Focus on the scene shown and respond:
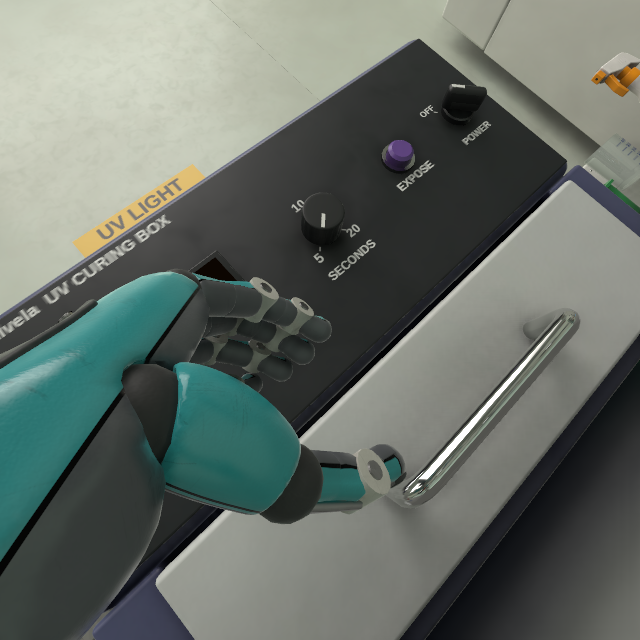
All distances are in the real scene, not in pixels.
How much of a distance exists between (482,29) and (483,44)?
38mm

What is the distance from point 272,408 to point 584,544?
0.636 feet

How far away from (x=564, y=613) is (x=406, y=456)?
86 millimetres

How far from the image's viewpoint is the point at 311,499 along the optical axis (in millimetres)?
66

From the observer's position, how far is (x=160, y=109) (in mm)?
1013

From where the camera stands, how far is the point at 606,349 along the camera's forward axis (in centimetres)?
21.0

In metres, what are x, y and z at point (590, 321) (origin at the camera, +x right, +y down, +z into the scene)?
(0.161, 0.001, 0.214)

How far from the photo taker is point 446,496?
0.181m

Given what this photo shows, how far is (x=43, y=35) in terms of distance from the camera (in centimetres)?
105.5

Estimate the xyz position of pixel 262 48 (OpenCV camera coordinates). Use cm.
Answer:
(-17.7, -83.5, 110.9)

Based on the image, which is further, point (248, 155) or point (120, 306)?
point (248, 155)

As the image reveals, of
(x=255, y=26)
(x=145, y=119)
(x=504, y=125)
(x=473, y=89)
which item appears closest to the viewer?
(x=473, y=89)

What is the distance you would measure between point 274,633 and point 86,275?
212 millimetres

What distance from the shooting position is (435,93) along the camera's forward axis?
0.279 metres

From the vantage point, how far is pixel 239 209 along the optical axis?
0.778 feet

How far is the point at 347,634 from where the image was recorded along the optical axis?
0.161 metres

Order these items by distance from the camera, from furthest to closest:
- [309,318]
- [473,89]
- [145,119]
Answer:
[145,119]
[473,89]
[309,318]

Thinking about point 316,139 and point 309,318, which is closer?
point 309,318

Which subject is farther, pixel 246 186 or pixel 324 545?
pixel 246 186

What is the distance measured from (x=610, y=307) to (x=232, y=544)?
0.249 meters

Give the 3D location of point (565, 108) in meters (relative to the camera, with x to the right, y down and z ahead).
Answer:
(0.699, -0.602, 1.026)

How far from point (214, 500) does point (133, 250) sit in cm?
20.5

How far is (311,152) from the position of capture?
25.5cm
